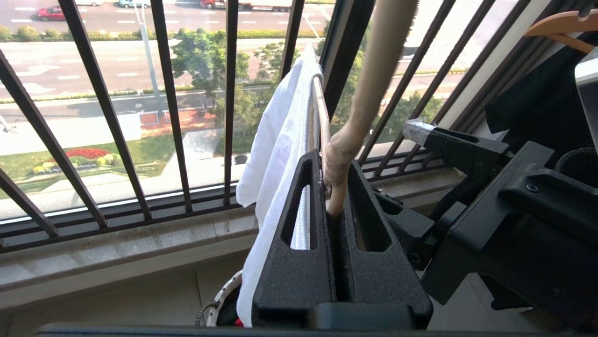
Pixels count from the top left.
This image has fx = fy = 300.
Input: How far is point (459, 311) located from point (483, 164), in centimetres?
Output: About 130.0 centimetres apart.
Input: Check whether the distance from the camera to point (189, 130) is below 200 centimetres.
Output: Yes.
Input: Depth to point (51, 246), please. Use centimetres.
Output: Estimated at 75.3 centimetres.
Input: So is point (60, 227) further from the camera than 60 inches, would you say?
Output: No.
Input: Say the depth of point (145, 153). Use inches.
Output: Estimated at 26.4 inches.
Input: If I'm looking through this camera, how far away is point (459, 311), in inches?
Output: 48.9 inches, roughly.
